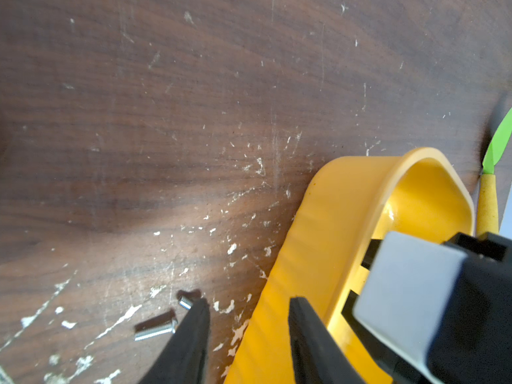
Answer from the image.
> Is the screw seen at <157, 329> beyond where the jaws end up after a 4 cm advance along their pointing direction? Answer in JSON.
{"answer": false}
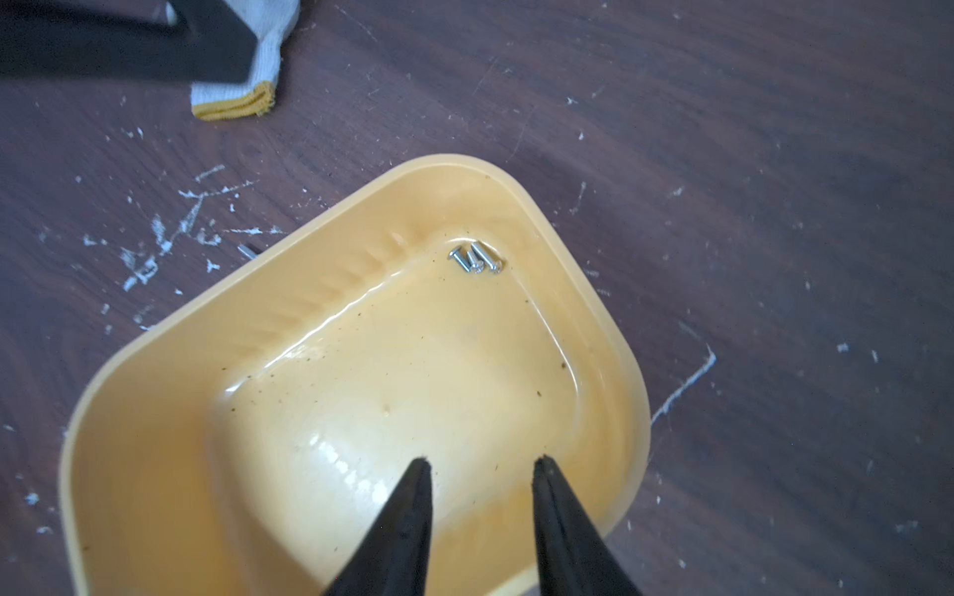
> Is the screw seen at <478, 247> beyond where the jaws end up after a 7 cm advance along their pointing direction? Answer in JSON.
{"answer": true}
